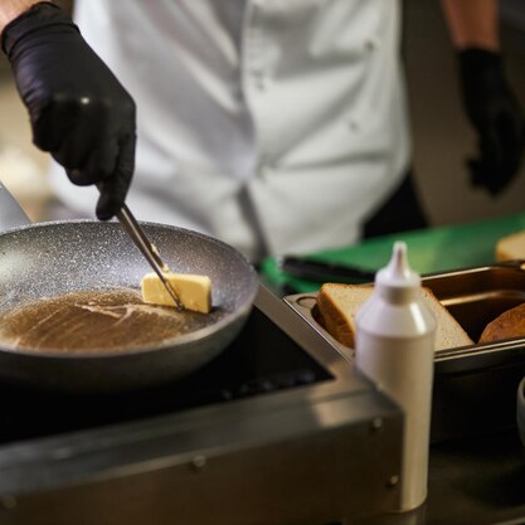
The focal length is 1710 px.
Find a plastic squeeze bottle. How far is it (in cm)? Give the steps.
Position in the image: (400, 363)
Endpoints: (395, 244), (418, 504)
Size in pixels = sqrt((418 - 395)**2 + (504 - 244)**2) = 261 px
Physical size ~ 19.5 cm
Distance = focal length * physical size / size in pixels = 1710 * 19.5 / 261 = 127.8 cm
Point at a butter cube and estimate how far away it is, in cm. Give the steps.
Position in the image: (183, 288)
Endpoints: (141, 286), (209, 293)
Size in pixels = sqrt((209 - 141)**2 + (293 - 286)**2) = 68 px
Physical size ~ 5.5 cm
Distance = focal length * physical size / size in pixels = 1710 * 5.5 / 68 = 138.3 cm
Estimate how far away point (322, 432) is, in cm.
123.3
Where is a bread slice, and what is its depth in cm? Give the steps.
Position in the image: (356, 295)
Endpoints: (317, 304), (472, 340)
Size in pixels = sqrt((472 - 317)**2 + (340 - 304)**2) = 159 px
Physical size ~ 13.7 cm
Distance = focal length * physical size / size in pixels = 1710 * 13.7 / 159 = 147.3 cm
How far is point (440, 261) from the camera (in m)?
1.935
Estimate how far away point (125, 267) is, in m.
1.458
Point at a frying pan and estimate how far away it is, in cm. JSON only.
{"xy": [62, 273], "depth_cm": 145.2}
